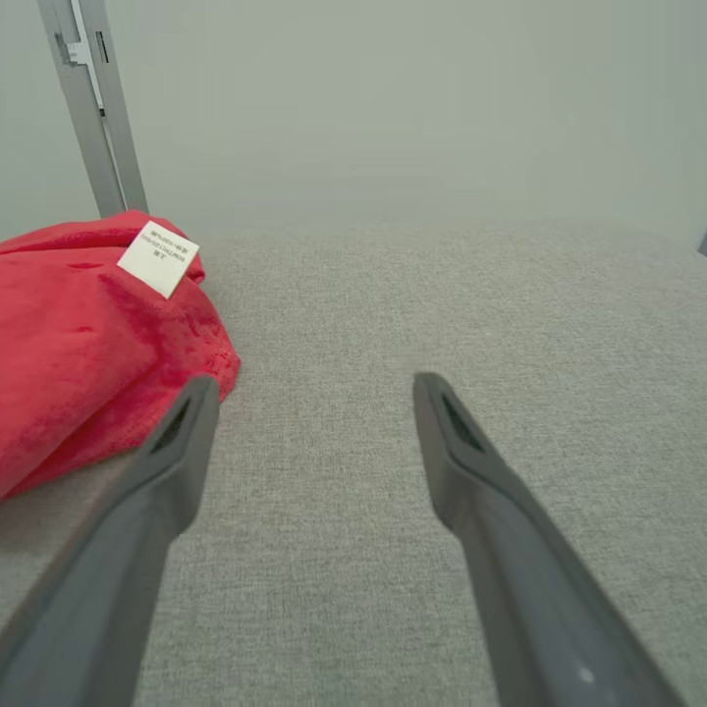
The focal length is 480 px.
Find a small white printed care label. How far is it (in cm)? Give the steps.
Pixel: (160, 253)
Opposite edges: (133, 241), (184, 273)
Size in pixels = sqrt((184 - 133)**2 + (273 - 241)**2) = 60 px
True size ~ 2.6 cm
Depth = focal length * true size / size in pixels = 480 * 2.6 / 60 = 20.8 cm
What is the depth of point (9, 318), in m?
0.18
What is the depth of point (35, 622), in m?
0.06
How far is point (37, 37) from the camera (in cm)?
59.7
